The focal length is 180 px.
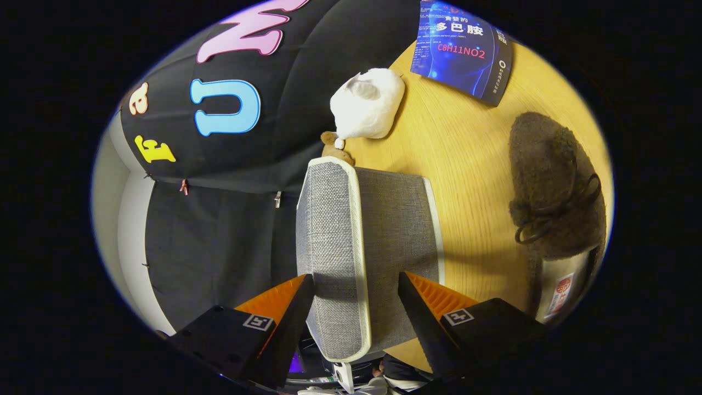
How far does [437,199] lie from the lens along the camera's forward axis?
0.243 metres

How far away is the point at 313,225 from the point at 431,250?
0.514ft

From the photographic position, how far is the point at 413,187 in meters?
0.232

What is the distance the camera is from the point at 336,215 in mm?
157

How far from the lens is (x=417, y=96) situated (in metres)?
0.263

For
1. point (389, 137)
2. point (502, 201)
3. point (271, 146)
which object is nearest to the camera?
point (502, 201)

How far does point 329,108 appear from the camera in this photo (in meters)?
0.572

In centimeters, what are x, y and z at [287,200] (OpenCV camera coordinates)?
(-41.4, -3.0, 103.2)

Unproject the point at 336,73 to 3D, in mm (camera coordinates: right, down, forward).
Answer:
(-61, -467, 412)

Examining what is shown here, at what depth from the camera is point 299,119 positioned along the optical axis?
0.604 m

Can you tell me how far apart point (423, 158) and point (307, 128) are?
0.573 meters

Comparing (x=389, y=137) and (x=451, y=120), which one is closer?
(x=451, y=120)

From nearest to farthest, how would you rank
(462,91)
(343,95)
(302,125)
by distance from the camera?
(462,91), (343,95), (302,125)

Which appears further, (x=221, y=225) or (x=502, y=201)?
(x=221, y=225)

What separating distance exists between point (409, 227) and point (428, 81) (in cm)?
29.5

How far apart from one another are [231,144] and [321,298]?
0.867 meters

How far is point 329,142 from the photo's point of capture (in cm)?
60.5

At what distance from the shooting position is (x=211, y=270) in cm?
76.8

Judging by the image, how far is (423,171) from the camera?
10.65 inches

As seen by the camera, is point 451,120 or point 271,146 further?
point 271,146

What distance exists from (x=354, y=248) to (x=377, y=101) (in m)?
0.278

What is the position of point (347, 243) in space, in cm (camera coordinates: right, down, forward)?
(-0.7, 3.8, 14.9)

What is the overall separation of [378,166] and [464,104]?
0.822 ft
